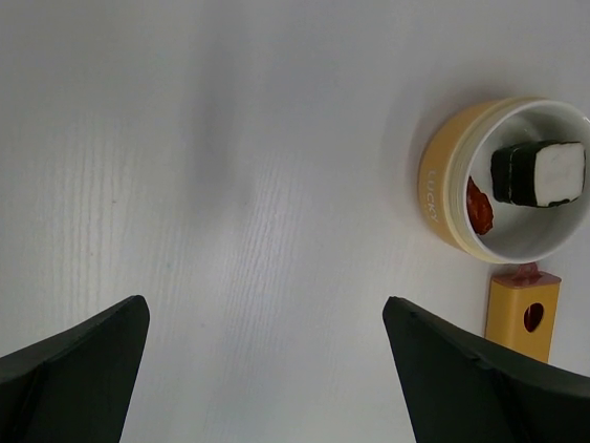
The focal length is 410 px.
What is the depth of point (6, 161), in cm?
25.4
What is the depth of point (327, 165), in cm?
29.5
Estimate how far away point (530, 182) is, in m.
0.268
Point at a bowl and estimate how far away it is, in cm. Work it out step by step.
Location: (527, 233)
Edge pixels: (510, 98), (510, 262)
Span in pixels = 262 − 98 = 164 px
Actual span ≈ 11.2 cm
Depth = focal length × actual span / span in pixels = 410 × 11.2 / 164 = 28.0 cm
